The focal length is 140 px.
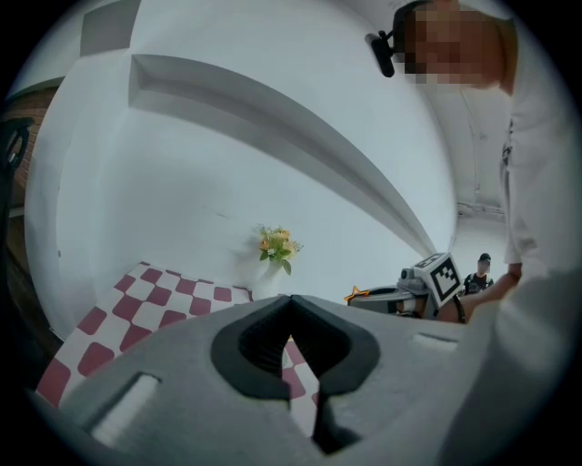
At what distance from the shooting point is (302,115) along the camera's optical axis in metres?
0.402

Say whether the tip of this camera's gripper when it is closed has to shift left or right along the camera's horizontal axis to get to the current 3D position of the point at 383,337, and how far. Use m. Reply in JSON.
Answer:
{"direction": "right", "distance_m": 0.032}

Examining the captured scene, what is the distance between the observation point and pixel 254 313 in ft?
0.235

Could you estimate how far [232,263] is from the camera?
0.539m

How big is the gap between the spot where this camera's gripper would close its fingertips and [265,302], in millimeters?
34

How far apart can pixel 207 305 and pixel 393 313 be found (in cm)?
50.6

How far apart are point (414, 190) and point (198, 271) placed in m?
1.339

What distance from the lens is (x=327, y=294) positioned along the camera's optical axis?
2.654 ft

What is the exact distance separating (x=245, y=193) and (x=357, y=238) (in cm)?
69.4

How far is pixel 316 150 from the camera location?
578 millimetres

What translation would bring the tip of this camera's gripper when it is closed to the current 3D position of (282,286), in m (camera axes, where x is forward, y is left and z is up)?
(0.550, 0.052, -0.221)

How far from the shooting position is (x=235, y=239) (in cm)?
52.6

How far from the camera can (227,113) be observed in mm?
403

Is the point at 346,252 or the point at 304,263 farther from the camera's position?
the point at 346,252

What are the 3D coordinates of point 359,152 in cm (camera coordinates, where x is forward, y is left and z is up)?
(49.1, -28.5, 33.0)

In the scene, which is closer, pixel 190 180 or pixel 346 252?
pixel 190 180

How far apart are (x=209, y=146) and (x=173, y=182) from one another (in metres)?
0.185

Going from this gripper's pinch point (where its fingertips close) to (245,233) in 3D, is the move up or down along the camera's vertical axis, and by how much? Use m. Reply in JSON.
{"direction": "up", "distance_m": 0.046}

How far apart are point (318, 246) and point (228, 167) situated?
54.1 centimetres

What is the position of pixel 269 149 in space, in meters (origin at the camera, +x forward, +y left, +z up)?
(0.501, 0.086, 0.329)

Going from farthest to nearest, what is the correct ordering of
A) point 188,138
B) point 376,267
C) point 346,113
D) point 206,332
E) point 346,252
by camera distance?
point 376,267
point 346,252
point 346,113
point 188,138
point 206,332

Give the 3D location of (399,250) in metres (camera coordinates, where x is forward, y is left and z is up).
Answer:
(1.110, -1.038, -0.184)

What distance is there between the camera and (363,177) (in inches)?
27.24

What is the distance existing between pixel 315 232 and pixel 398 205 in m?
0.668

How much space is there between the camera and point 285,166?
21.26 inches

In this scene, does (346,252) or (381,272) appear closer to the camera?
(346,252)

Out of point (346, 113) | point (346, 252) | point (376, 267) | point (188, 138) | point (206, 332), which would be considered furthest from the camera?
point (376, 267)
